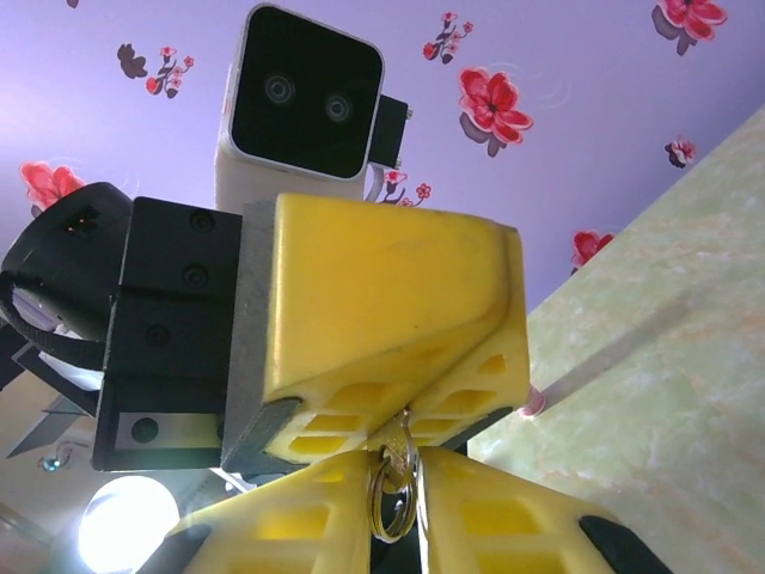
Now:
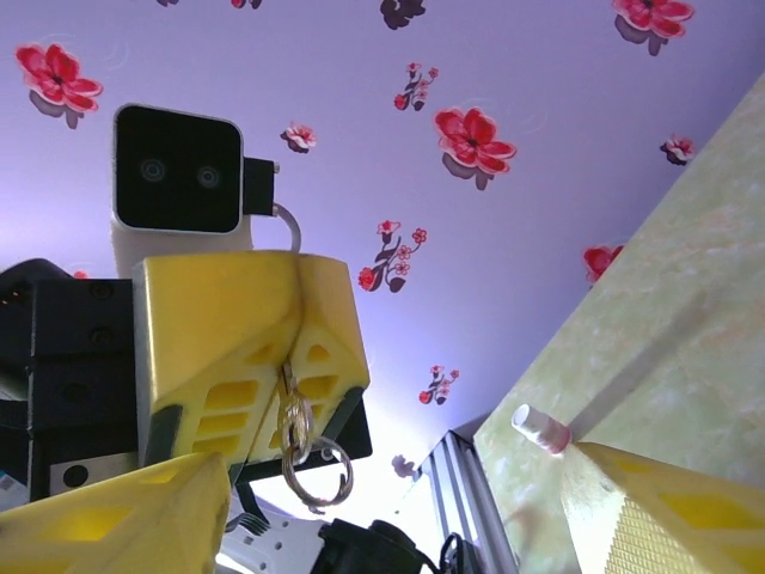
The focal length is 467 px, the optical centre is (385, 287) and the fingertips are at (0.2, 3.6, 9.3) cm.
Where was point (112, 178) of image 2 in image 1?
[232, 91]
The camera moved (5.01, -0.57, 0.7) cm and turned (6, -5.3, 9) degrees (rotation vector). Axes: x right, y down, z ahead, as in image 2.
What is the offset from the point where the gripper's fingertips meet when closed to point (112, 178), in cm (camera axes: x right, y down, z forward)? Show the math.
Same point in image 1: (232, 91)
Lens distortion: small
With the camera's turn undone = (232, 91) rotated by (-6, 5.3, -9) degrees = (260, 172)
Parallax in x = 260 - 112 = 148 px
Pixels from centre = 260 - 385 = -125 px
Depth = (focal length × move right - pixels from centre × move ahead) / parallax = (467 × 5.01 - (-125) × 0.7) / 148 = (2339.67 - (-87.5)) / 148 = 2427.17 / 148 = 16.4 cm
Right of the camera = (x - centre x) × depth / focal length = (112 - 385) × 16.4 / 467 = -9.6 cm
Down from the camera = (y - centre y) × depth / focal length = (178 - 287) × 16.4 / 467 = -3.8 cm
Offset = (right, down, depth) - fingertips = (-9.6, -3.8, 16.4) - (0.2, 3.6, 9.3) = (-9.8, -7.4, 7.1) cm
Between the fingers? no
